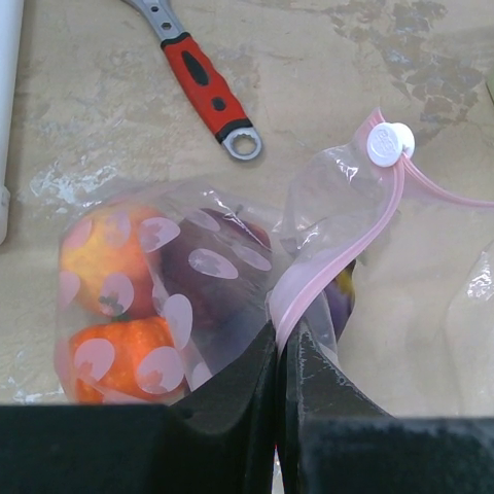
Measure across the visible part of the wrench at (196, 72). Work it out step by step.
True size ≈ 3.4 cm
Opposite edges: (180, 84), (211, 63)
Apparent size = √((211 - 180)² + (84 - 63)²) = 37 px
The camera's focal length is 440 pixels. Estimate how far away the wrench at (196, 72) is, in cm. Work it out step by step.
Depth = focal length × true size / apparent size = 440 × 3.4 / 37 = 40.4 cm
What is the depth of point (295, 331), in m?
0.125
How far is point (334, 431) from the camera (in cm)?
3.2
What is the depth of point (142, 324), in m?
0.267
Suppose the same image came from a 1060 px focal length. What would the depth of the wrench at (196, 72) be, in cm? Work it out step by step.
Depth = focal length × true size / apparent size = 1060 × 3.4 / 37 = 97.4 cm
